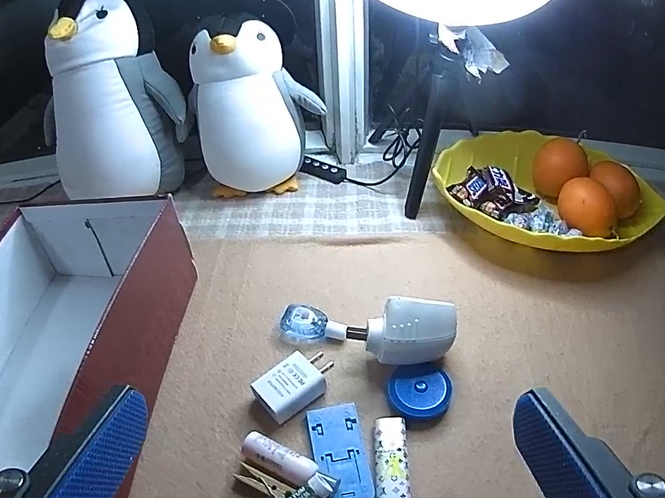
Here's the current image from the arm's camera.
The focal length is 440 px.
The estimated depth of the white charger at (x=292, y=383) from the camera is 31.3 cm.
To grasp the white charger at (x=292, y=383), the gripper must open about 5.1 cm.
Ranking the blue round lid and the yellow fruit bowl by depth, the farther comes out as the yellow fruit bowl.
